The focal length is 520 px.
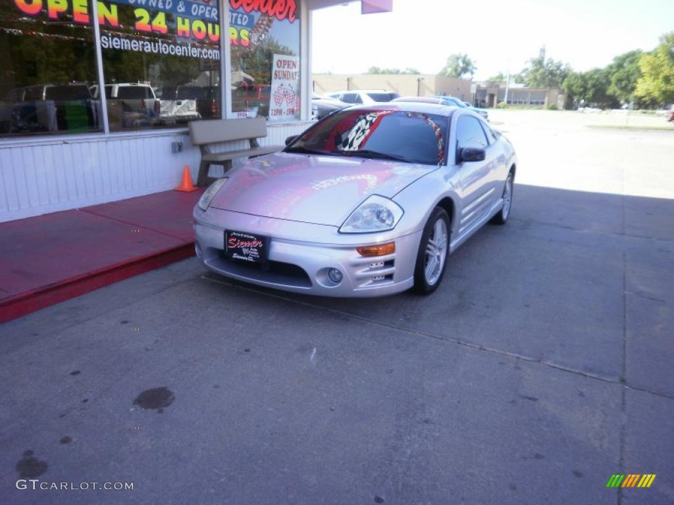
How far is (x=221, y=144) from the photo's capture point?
27.8ft

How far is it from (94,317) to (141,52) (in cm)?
450

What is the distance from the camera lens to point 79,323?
12.3 feet

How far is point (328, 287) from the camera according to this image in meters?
3.75

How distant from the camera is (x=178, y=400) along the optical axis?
9.47 ft

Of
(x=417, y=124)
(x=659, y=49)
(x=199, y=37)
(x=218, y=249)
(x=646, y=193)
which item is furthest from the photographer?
(x=659, y=49)

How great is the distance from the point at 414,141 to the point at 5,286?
360 cm

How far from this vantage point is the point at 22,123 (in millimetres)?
5773

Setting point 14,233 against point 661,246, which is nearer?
point 14,233

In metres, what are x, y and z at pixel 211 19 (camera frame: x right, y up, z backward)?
(-1.91, 3.56, -7.95)

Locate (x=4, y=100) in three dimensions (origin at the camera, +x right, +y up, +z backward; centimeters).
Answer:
(-360, 165, -562)

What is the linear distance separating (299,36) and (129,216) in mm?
5624

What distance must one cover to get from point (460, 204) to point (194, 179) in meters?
4.67

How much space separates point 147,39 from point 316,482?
6.60 metres

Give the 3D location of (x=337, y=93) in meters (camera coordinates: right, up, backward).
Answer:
(0.02, 7.96, -25.94)

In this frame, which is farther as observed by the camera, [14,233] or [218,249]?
[14,233]

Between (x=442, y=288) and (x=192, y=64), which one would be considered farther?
(x=192, y=64)

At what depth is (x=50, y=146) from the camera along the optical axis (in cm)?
588

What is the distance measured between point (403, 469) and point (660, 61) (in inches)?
1628

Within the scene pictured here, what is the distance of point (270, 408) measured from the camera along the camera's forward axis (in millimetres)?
2846

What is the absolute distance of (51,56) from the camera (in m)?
5.99

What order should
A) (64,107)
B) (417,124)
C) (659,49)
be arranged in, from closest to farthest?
(417,124) < (64,107) < (659,49)

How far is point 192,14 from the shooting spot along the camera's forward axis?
7625 millimetres
